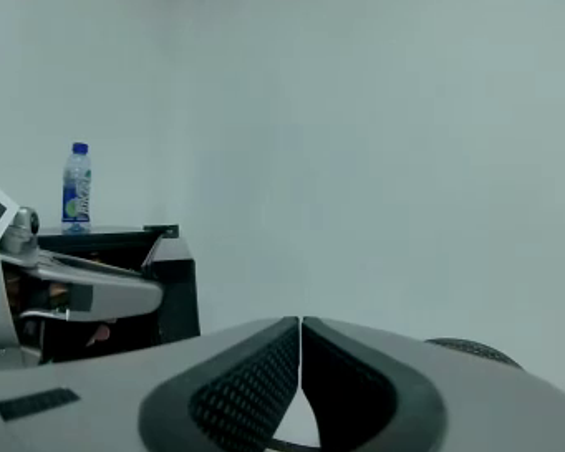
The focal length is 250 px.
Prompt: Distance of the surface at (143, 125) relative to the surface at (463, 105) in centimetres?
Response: ~118.8 cm

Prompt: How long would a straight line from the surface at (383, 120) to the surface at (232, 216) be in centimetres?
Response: ~61.9 cm

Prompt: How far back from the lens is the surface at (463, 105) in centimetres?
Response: ~59.3 cm

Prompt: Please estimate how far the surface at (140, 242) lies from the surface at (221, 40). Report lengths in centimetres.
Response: ~90.5 cm

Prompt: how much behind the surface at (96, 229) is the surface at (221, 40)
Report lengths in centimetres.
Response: ~35.1 cm

